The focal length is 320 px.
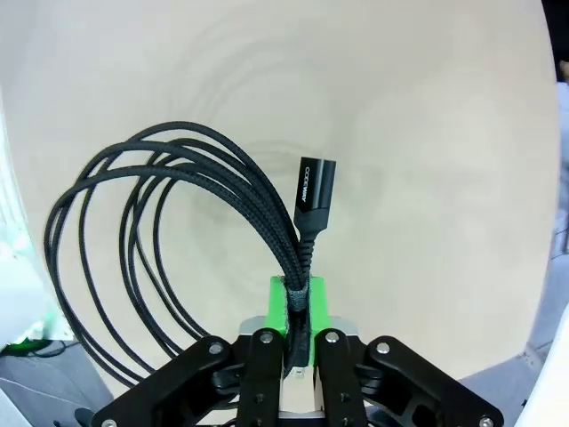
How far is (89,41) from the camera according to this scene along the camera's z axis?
0.724 ft

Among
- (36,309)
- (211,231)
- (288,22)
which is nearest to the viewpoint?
(288,22)

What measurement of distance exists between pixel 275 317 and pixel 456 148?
0.782ft

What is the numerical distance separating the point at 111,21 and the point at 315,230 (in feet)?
0.851

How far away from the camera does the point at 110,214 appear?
0.275 m

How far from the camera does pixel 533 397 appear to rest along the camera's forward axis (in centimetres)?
42.1

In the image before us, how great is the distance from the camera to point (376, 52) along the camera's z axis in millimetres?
234

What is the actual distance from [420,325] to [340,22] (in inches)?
12.37

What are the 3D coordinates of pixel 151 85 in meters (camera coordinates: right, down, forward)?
(-0.113, -0.114, 0.239)

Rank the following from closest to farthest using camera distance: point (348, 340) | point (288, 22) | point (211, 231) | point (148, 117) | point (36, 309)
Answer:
1. point (348, 340)
2. point (288, 22)
3. point (148, 117)
4. point (211, 231)
5. point (36, 309)

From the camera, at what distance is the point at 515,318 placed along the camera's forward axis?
1.088 feet

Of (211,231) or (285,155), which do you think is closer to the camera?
(285,155)

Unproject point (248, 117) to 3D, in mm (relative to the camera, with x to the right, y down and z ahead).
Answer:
(-30, -84, 252)

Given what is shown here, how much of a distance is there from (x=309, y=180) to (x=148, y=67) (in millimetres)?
198

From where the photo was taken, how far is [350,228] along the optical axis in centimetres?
28.5

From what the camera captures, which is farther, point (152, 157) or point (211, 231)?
point (211, 231)

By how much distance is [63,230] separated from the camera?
0.279m

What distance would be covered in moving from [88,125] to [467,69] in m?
0.349

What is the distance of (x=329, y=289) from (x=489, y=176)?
196 mm

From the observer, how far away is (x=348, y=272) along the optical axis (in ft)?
0.985

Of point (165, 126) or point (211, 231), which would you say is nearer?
point (165, 126)

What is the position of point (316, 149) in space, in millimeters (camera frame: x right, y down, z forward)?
(26, -59, 262)

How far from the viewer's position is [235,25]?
225mm
